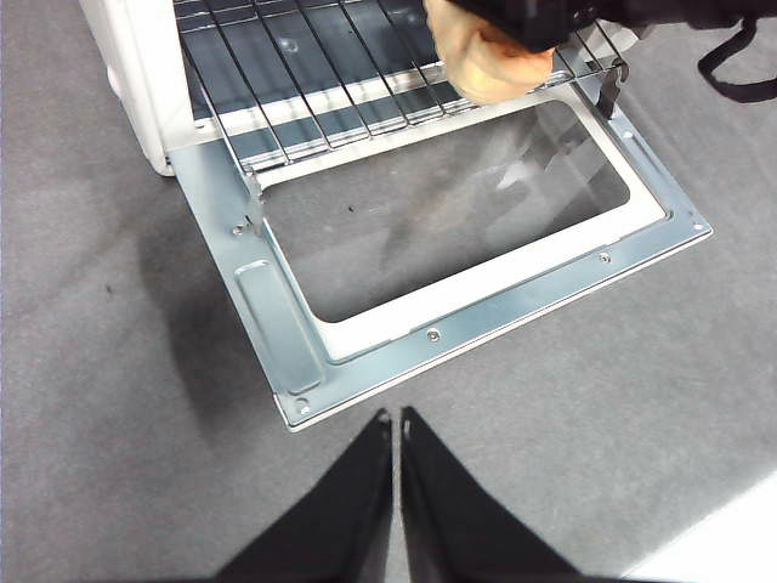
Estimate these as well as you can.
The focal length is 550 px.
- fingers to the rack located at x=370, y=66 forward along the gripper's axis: 293 millimeters.
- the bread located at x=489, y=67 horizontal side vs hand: Right.
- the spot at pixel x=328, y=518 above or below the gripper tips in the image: Below.
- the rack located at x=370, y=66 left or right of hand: Left.
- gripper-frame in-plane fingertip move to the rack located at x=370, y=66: Left by 18 millimeters, up by 84 millimeters.
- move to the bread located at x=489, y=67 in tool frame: Right by 47 millimeters, up by 80 millimeters, forward by 188 millimeters.
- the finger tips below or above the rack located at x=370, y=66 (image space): Below.
